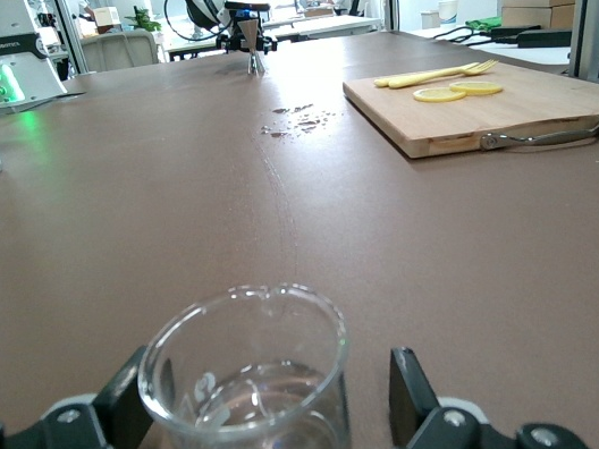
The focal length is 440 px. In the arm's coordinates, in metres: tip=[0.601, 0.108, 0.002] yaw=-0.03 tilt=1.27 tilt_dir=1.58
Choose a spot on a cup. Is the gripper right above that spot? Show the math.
Cup: pixel (242, 374)
Going straight down, the gripper lands at: (280, 360)
Error right in the picture: about -0.012 m
Error up in the picture: about -0.011 m
Picture right, in the arm's axes = (cos(yaw), sin(yaw)) = (cos(-0.03), sin(-0.03)) = (1.000, -0.030)
Picture up, in the arm's axes = (-sin(yaw), cos(yaw)) = (0.030, 1.000)
Move = error right * picture right + error up * picture up = -0.012 * (1.000, -0.030) + (-0.011) * (0.030, 1.000) = (-0.012, -0.011) m
Target = tip + move = (0.601, 0.108) + (-0.012, -0.011) = (0.589, 0.097) m
Length of the move = sqrt((-0.012)^2 + (-0.011)^2) = 0.016 m
Lined up (within 0.02 m)? 0.016 < 0.02, so yes
